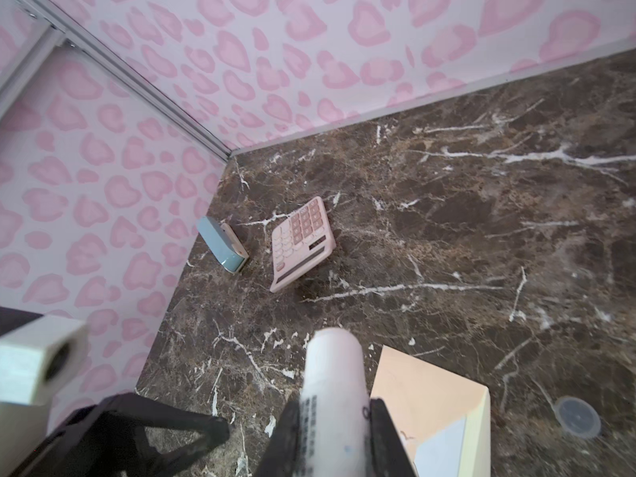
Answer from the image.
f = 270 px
- Depth to point (73, 89), please. Give it in mm.
- 594 millimeters
- Depth to point (349, 145), please. Give it in mm.
- 501 millimeters
- Depth to point (608, 440), please. Give it in mm.
- 195 millimeters
- Depth to point (100, 250), please. Give it in mm.
- 637 millimeters
- Depth to point (154, 91), please. Give it in mm.
- 677 millimeters
- Depth to point (545, 361), please. Give it in mm.
- 233 millimeters
